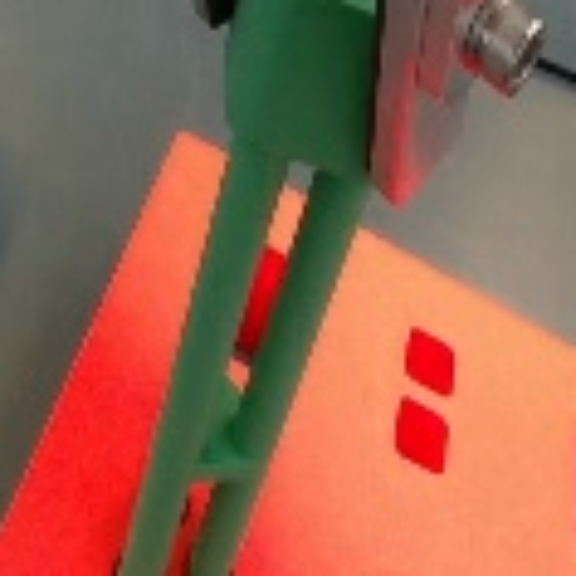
> Range to the spot at [256, 300]?
A: 30 cm B: 63 cm
A
> Range to the spot at [124, 275]?
A: 26 cm B: 43 cm
A
> Range to the spot at [505, 129]?
A: 17 cm B: 27 cm C: 45 cm
C
> Range to the spot at [339, 109]?
A: 25 cm B: 13 cm
B
> Range to the spot at [471, 466]?
A: 49 cm B: 26 cm C: 8 cm D: 14 cm
B
